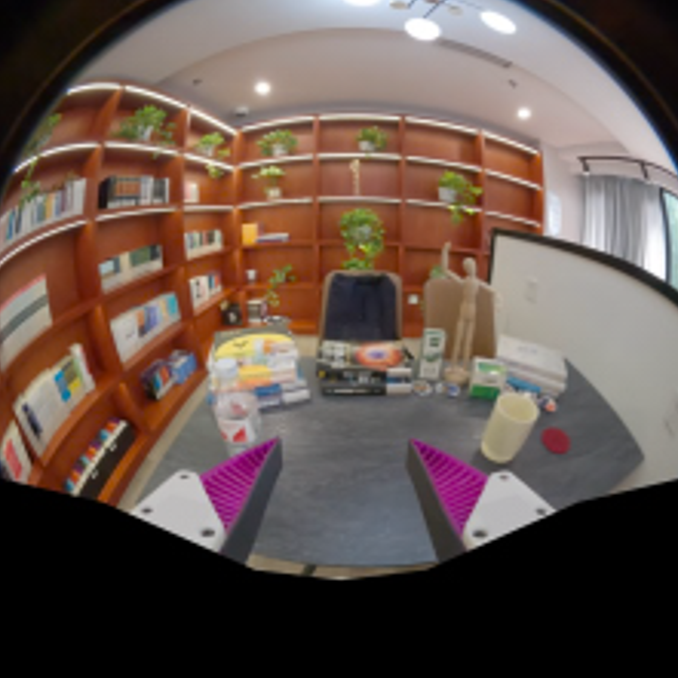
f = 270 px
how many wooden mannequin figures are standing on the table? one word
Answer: One
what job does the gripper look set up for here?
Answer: picking up or moving tabletop items
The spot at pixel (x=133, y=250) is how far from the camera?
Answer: Measured from the camera, the spot at pixel (x=133, y=250) is 135 cm away.
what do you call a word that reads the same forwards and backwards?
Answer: A word that reads the same both ways is called a palindrome.
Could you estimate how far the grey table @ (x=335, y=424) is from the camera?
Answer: The distance between the lens and the grey table @ (x=335, y=424) is 54 cm.
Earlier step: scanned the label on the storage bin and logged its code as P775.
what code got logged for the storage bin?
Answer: P775
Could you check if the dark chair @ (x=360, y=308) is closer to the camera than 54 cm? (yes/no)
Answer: no
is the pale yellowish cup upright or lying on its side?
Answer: The pale yellowish cup is standing upright.
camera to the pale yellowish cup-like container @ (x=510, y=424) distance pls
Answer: The pale yellowish cup-like container @ (x=510, y=424) lies at roughly 37 cm from the camera.
